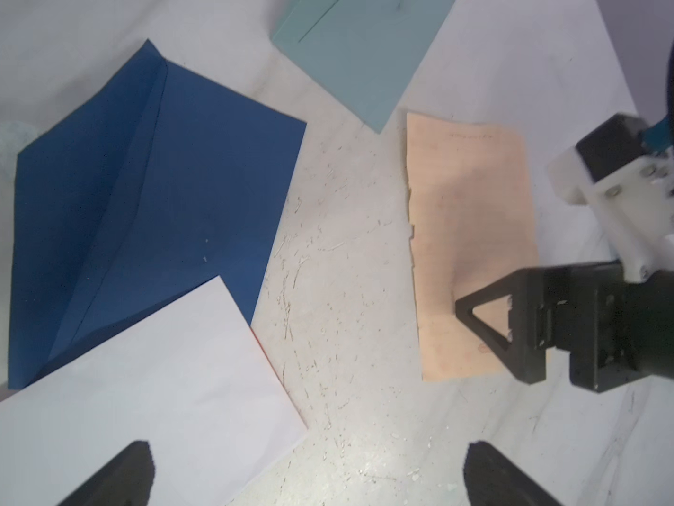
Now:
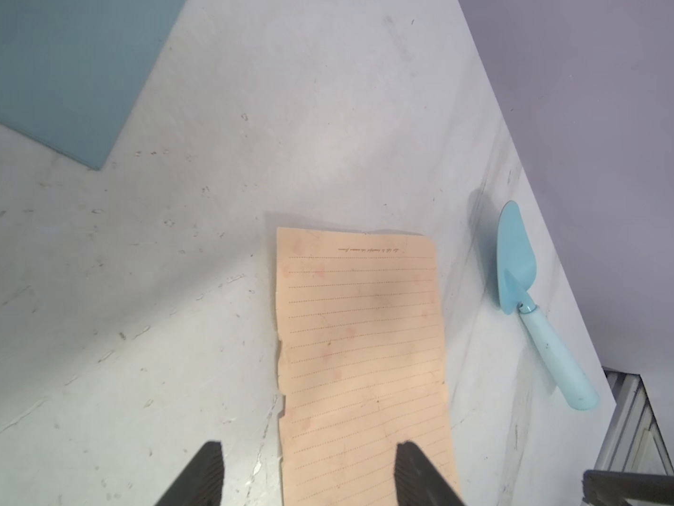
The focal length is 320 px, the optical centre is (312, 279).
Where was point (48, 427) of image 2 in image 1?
[344, 256]
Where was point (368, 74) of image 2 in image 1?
[531, 94]
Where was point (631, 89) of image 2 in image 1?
out of view
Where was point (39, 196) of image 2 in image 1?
[354, 143]
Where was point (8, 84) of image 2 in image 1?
[349, 87]
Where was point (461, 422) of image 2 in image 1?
hidden
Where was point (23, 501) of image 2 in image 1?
[331, 288]
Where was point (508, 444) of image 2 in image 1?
[622, 403]
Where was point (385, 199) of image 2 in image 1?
[535, 180]
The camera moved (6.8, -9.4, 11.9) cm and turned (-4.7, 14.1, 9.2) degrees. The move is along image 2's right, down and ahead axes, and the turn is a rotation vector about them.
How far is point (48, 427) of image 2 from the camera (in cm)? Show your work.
Match in image 1: (344, 256)
Lens distortion: small, but non-square pixels can throw off triangulation
Depth by eye ≈ 13.2 cm
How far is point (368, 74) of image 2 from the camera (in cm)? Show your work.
Match in image 1: (531, 94)
Lens distortion: small, but non-square pixels can throw off triangulation
Depth by eye ≈ 23.4 cm
